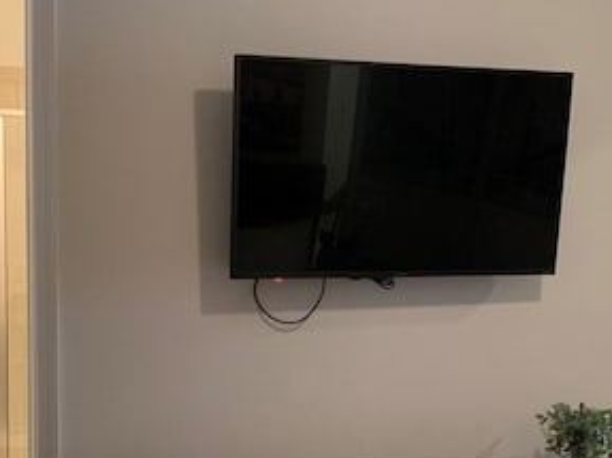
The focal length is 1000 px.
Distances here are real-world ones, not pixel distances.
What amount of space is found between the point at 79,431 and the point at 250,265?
595mm

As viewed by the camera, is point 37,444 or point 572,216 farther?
point 572,216

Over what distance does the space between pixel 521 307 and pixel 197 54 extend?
114 cm

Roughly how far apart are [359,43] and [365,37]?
2cm

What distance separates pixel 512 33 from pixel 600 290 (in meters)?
0.78

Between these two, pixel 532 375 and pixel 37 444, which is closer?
pixel 37 444

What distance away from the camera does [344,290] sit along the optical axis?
2.67 metres

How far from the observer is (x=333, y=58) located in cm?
264

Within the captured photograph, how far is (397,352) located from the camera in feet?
8.95

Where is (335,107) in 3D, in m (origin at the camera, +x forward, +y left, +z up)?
(2.49, -0.07, 0.29)

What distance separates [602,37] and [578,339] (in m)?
0.86

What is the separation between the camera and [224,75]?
2.56 m

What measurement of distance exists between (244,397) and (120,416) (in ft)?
1.06

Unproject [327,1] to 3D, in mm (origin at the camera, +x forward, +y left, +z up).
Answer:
(2634, -54, 579)

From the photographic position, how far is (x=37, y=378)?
7.95 ft

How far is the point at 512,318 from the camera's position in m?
2.84

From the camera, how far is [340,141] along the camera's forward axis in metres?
2.51

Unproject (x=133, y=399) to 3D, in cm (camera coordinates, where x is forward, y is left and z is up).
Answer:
(250, 44, -43)

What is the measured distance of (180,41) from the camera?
2.52 meters

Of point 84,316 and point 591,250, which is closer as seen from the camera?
point 84,316

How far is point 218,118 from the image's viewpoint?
2.55 metres
